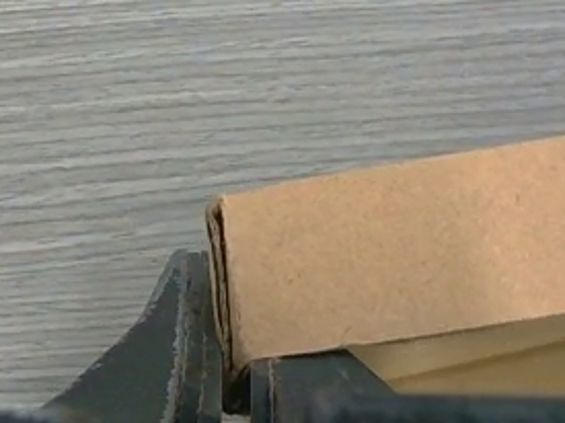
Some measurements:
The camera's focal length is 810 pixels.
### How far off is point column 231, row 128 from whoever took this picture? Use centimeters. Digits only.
20.1

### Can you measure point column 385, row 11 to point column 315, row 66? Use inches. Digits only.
1.0

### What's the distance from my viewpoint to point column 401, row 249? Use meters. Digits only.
0.101

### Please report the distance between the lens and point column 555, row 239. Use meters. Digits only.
0.102

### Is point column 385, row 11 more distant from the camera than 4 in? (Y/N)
Y

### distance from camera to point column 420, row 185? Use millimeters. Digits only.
104

